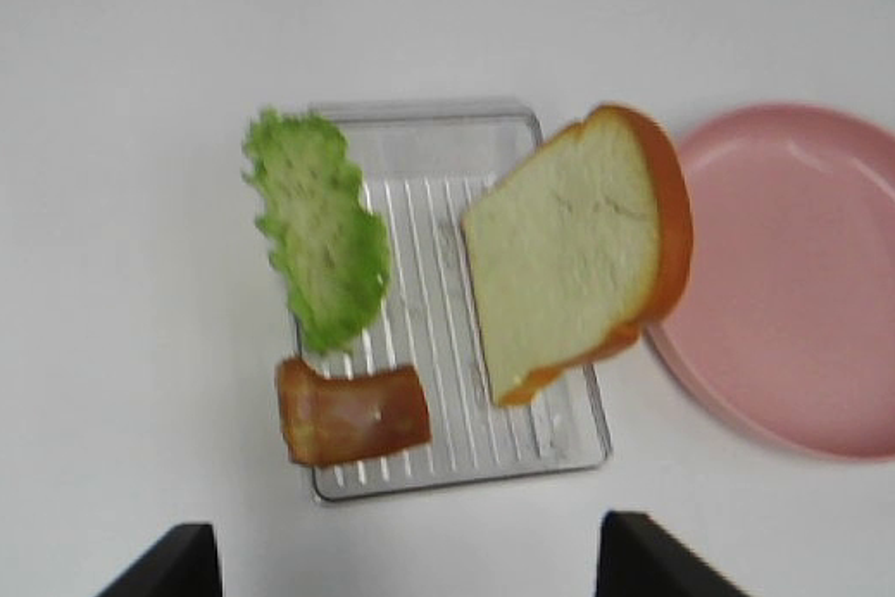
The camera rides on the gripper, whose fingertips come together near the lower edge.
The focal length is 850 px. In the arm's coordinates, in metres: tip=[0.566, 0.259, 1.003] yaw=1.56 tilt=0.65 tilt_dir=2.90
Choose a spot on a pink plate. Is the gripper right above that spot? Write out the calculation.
Pink plate: pixel (809, 332)
Going straight down, the gripper lands at: (280, 584)
Gap right in the picture ≈ 0.280 m
Gap up in the picture ≈ 0.137 m
Picture right, in the arm's axes = (cos(yaw), sin(yaw)) = (cos(1.56), sin(1.56)) = (0.011, 1.000)
Picture up, in the arm's axes = (-sin(yaw), cos(yaw)) = (-1.000, 0.011)
Move = gap right × picture right + gap up × picture up = 0.280 × (0.011, 1.000) + 0.137 × (-1.000, 0.011) = (-0.134, 0.282) m
New position = tip + move = (0.566, 0.259) + (-0.134, 0.282) = (0.432, 0.541) m
Distance to move = √((-0.134)² + 0.282²) = 0.312 m
Lined up (within 0.02 m)? 0.312 ≥ 0.02, so no
